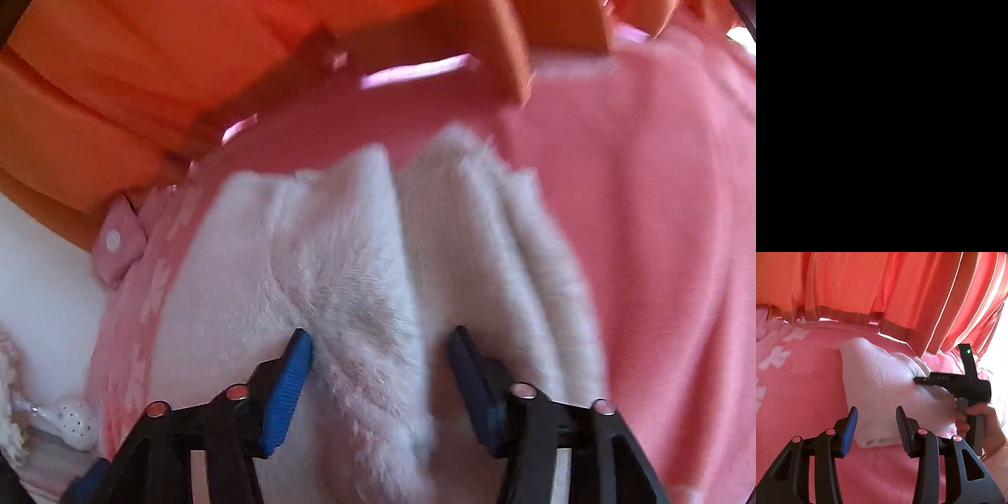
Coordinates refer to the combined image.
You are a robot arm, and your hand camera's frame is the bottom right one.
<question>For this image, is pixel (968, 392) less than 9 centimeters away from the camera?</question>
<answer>no</answer>
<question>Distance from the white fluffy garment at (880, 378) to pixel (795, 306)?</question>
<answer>about 44.7 centimeters</answer>
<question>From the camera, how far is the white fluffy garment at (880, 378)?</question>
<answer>about 22.7 centimeters</answer>
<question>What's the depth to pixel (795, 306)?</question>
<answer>about 30.9 centimeters</answer>
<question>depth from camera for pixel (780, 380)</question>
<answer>about 20.2 centimeters</answer>
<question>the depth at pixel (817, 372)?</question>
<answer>about 25.7 centimeters</answer>
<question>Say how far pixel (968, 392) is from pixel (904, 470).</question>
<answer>about 17.4 centimeters</answer>
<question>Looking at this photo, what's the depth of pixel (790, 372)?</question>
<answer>about 22.6 centimeters</answer>
